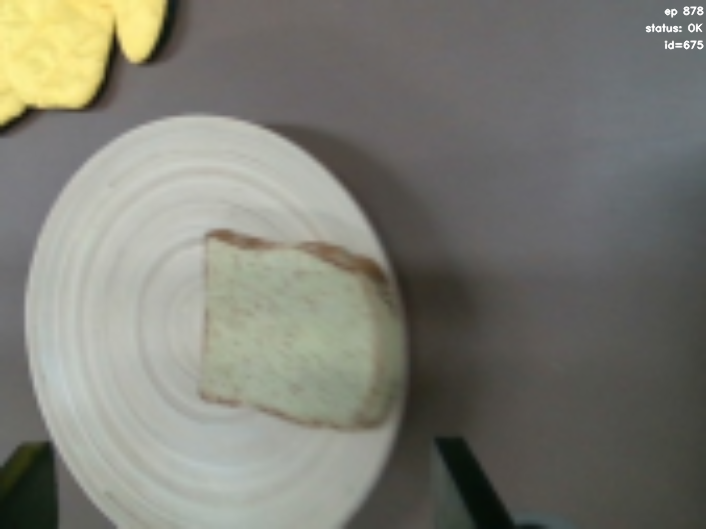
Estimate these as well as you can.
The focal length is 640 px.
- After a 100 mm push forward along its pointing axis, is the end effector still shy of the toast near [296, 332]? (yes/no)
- yes
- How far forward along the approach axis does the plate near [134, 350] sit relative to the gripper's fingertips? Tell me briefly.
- 312 mm in the pointing direction.
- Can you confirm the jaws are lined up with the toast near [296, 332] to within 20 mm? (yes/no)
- no
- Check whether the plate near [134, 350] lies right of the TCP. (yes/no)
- no
